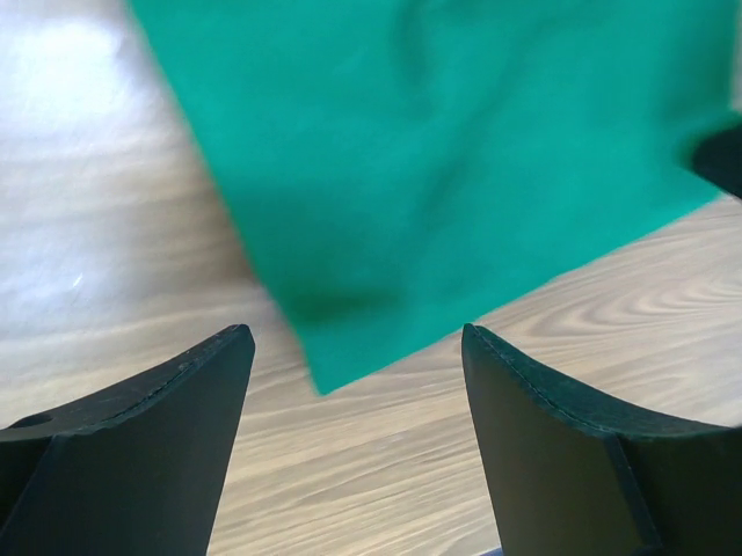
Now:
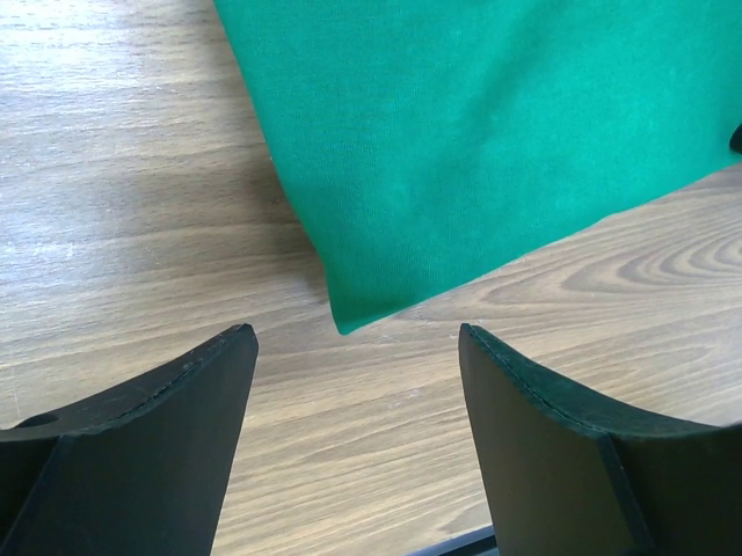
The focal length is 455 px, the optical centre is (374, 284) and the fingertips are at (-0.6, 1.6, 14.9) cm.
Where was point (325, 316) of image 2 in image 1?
[307, 377]
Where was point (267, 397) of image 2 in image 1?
[260, 450]
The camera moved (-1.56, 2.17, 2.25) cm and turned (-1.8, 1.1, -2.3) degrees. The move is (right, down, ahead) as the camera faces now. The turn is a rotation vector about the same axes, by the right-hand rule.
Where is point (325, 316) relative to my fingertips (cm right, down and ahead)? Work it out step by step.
In image 1: (307, 377)
Lens distortion: small
Without the rotation = (307, 377) rotated by (1.8, -1.1, 2.3) degrees = (295, 360)
Shift in y = 360 - 316 = 44 px
Pixels from centre = 360 - 284 = 76 px
Depth = (focal length * move down - pixels from centre * move ahead) / shift = (455 * 2.17 - 76 * 2.25) / 44 = (987.35 - 171) / 44 = 816.35 / 44 = 18.6 cm
Right of the camera = (x - centre x) * depth / focal length = (325 - 374) * 18.6 / 455 = -2.0 cm
Down from the camera = (y - centre y) * depth / focal length = (316 - 284) * 18.6 / 455 = 1.3 cm
From the fingertips = (right, down, depth) - fingertips = (-2.0, 1.3, 18.6) - (-0.6, 1.6, 14.9) = (-1.4, -0.3, 3.7) cm
Between the fingers? no
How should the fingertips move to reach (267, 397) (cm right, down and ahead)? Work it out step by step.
In image 1: (260, 450)
Lens distortion: small
Without the rotation = (260, 450) rotated by (1.8, -1.1, 2.3) degrees = (246, 430)
Shift in y = 430 - 397 = 33 px
Pixels from centre = 430 - 284 = 146 px
Depth = (focal length * move down - pixels from centre * move ahead) / shift = (455 * 2.17 - 146 * 2.25) / 33 = (987.35 - 328.5) / 33 = 658.85 / 33 = 20.0 cm
Right of the camera = (x - centre x) * depth / focal length = (267 - 374) * 20.0 / 455 = -4.7 cm
Down from the camera = (y - centre y) * depth / focal length = (397 - 284) * 20.0 / 455 = 5.0 cm
From the fingertips = (right, down, depth) - fingertips = (-4.7, 5.0, 20.0) - (-0.6, 1.6, 14.9) = (-4.1, 3.4, 5.1) cm
Between the fingers? no
